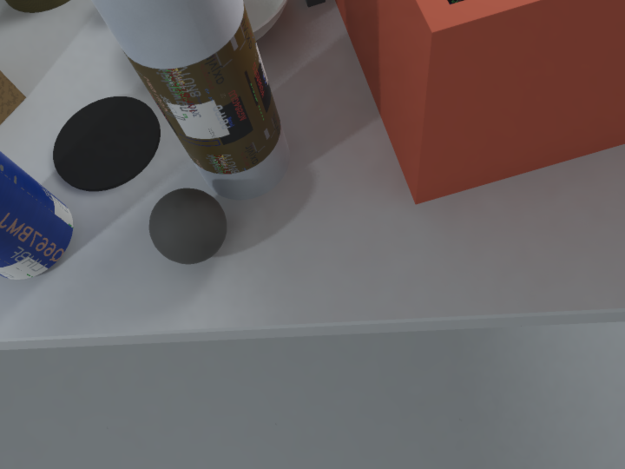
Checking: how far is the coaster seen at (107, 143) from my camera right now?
45.7 cm
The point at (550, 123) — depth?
34.0 cm
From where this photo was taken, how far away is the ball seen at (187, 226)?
35.3 cm
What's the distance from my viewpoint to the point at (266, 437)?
103.1 cm
